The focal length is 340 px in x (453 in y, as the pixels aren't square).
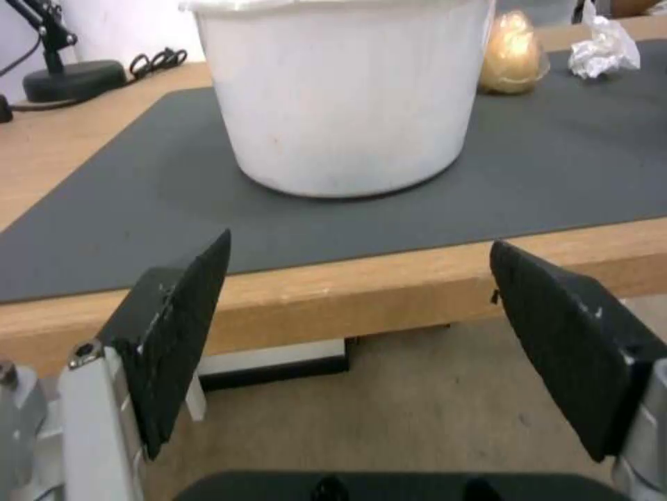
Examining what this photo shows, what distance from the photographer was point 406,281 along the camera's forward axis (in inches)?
6.78

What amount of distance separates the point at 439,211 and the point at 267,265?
11.3cm

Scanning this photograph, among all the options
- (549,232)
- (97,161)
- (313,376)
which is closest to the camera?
(549,232)

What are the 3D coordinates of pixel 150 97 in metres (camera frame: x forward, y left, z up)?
(0.511, 0.279, 0.178)

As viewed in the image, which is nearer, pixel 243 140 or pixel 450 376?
pixel 243 140

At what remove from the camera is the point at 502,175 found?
0.251 meters

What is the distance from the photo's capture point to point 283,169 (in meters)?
0.228

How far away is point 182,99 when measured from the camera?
0.473 meters

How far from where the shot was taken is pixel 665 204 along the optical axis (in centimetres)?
21.3

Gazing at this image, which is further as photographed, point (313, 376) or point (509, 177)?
point (313, 376)

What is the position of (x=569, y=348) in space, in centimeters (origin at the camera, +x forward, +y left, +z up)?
(8.5, -6.0, -1.8)

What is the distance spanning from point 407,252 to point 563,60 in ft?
1.556

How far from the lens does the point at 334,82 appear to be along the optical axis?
0.635ft

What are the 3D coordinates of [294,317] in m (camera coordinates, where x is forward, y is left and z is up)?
(0.173, 0.020, -0.025)

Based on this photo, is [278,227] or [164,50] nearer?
[278,227]

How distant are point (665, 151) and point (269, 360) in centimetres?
103.3

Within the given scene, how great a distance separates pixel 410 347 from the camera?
1.183 m

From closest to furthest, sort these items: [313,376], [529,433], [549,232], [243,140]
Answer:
[549,232] → [243,140] → [529,433] → [313,376]

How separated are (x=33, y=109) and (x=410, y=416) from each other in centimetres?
99.2

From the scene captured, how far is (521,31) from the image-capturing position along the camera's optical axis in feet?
1.183

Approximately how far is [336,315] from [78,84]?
589 millimetres

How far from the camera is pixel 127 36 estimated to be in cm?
71.4

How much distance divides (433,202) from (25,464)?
21.5 centimetres
